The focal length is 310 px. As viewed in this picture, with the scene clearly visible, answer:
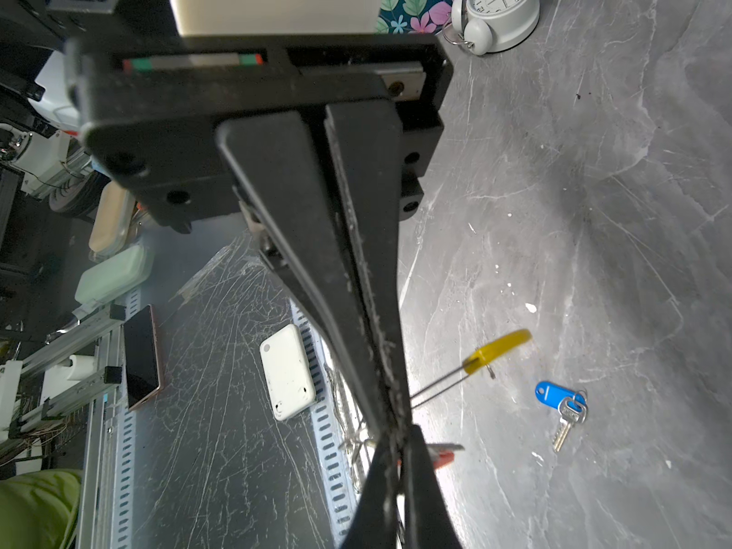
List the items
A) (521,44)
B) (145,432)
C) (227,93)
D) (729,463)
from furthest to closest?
(145,432), (521,44), (729,463), (227,93)

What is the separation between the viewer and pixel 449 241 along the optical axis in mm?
421

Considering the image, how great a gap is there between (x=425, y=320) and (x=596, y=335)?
0.19m

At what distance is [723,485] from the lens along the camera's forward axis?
24.2 centimetres

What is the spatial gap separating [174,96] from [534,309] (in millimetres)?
376

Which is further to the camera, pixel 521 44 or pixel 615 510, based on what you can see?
pixel 521 44

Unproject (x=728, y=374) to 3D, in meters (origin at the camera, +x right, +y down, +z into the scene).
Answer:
(0.342, 0.090, 0.257)

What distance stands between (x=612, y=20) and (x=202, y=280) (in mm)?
779

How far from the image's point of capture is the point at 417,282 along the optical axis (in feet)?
1.40

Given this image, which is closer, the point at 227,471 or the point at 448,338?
the point at 448,338

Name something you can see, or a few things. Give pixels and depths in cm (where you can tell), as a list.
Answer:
- blue-tagged key (561,404): 31.1 cm
- grey marble-look table (651,238): 31.3 cm
- red-tagged key (443,458)

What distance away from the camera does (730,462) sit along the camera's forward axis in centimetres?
24.3

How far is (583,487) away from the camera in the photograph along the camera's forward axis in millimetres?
287

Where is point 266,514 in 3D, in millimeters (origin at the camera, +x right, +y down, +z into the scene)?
(-127, 292, 428)

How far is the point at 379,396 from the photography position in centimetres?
8.0

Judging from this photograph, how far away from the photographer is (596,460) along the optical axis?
28.7 centimetres

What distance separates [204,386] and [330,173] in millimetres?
549

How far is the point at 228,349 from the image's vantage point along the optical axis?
0.54m
